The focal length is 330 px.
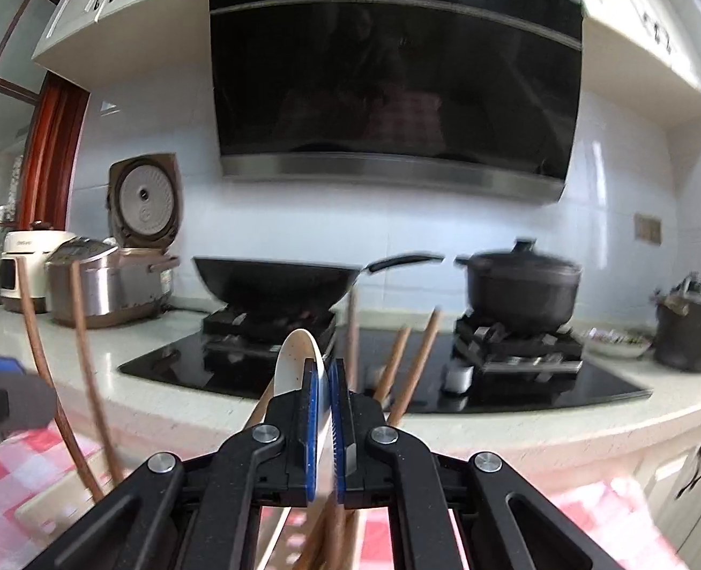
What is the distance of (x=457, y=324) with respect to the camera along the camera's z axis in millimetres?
653

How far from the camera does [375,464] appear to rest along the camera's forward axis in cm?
7.3

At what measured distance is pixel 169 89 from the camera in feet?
2.748

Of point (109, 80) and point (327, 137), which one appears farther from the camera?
point (109, 80)

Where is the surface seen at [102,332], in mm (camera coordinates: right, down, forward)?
(-499, 96, 529)

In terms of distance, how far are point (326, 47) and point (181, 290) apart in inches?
30.08

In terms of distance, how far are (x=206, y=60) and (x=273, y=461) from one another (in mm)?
1169

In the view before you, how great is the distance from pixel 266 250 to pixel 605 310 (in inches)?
42.54

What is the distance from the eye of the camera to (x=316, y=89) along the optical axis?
2.123 ft

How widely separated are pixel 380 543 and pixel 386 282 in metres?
0.676

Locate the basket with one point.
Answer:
(284, 564)

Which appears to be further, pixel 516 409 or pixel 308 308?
pixel 308 308

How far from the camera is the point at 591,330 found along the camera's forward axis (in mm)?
779

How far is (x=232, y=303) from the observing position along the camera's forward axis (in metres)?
0.531

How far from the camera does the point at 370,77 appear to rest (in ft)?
2.059

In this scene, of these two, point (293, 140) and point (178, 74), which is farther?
point (178, 74)

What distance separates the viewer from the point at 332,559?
11.0 cm

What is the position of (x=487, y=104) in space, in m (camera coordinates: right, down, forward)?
(0.325, -0.412, 0.637)
